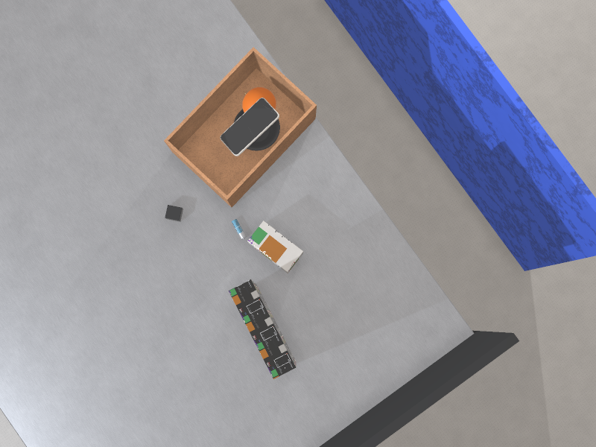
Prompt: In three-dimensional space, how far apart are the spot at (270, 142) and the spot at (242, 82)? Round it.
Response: 17 cm

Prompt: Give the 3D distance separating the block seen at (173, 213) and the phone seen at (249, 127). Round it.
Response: 29 cm

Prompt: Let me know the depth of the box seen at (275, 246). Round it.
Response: 251 cm

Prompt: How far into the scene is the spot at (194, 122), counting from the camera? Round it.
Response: 253 cm

